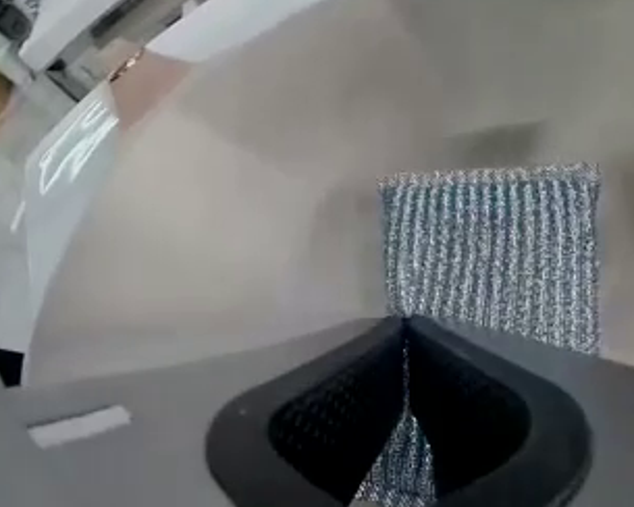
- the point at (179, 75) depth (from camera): 15 cm.
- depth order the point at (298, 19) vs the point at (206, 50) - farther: The point at (206, 50).
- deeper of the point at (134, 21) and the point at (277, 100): The point at (134, 21).
